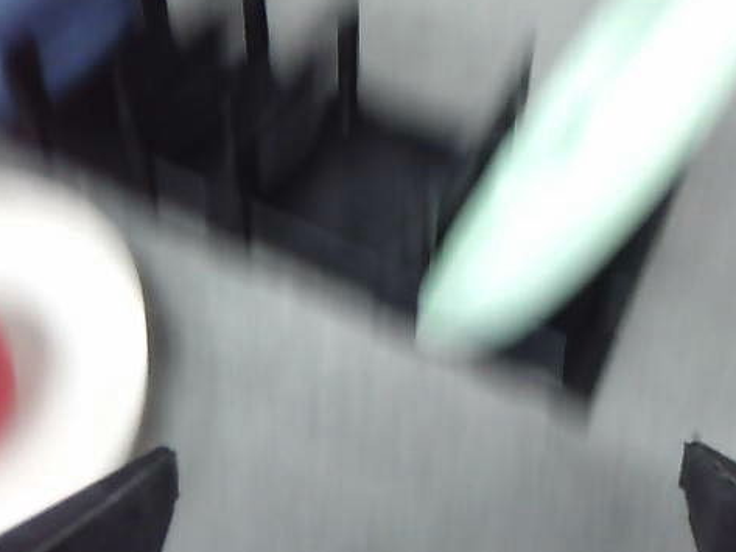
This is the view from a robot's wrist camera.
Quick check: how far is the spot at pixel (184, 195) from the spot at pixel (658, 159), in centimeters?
24.9 cm.
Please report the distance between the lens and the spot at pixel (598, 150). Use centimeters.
17.3 cm.
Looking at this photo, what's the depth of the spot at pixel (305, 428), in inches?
12.0 in.
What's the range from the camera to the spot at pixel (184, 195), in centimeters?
36.3 cm.
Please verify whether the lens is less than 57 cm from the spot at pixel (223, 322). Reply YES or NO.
YES.
